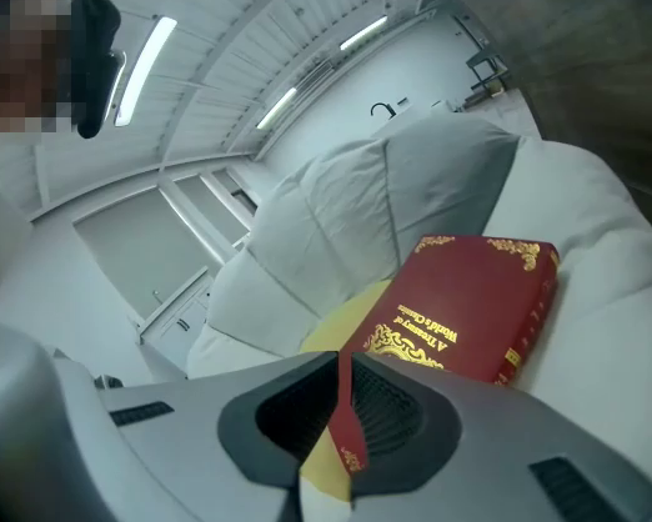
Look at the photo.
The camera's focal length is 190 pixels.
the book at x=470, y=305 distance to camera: 5.5 inches
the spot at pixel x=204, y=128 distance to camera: 108.9 inches
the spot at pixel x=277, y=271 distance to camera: 18.8 inches
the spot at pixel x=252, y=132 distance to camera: 154.4 inches
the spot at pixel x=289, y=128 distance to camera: 168.8 inches
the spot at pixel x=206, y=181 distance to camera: 133.0 inches
